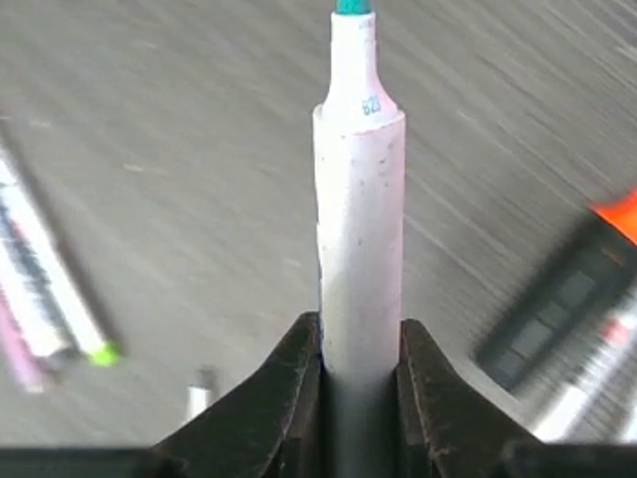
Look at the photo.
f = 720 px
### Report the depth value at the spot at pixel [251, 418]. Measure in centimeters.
9.0 cm.

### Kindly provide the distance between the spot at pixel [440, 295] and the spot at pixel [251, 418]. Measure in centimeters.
20.0 cm.

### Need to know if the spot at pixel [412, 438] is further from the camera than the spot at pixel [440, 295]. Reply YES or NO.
NO.

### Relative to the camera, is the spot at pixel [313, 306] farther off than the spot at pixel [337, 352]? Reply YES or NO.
YES.

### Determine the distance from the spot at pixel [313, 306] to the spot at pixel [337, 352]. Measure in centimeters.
18.0 cm.

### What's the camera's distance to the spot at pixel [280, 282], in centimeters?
29.3 cm.

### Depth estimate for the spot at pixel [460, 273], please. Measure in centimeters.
28.2 cm.

